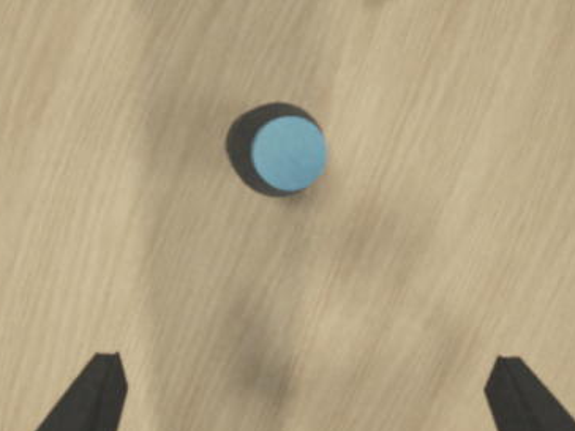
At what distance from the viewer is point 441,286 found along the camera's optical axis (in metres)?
0.36

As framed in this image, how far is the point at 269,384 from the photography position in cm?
35.6

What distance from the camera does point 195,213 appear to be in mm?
329

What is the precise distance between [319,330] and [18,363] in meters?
0.22

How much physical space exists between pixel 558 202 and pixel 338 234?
7.02 inches

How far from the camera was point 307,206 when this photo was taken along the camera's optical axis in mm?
339

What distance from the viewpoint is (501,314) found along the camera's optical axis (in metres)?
0.38

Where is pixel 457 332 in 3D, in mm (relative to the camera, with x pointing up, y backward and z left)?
(-87, -372, -128)

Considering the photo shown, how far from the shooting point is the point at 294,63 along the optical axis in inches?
12.69

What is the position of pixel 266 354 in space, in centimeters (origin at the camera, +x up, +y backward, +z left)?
(-9.6, -35.2, 1.5)

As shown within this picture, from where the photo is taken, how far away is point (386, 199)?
34.6 cm

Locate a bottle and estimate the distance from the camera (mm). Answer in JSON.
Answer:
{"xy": [277, 149], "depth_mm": 209}

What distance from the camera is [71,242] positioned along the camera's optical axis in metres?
0.32
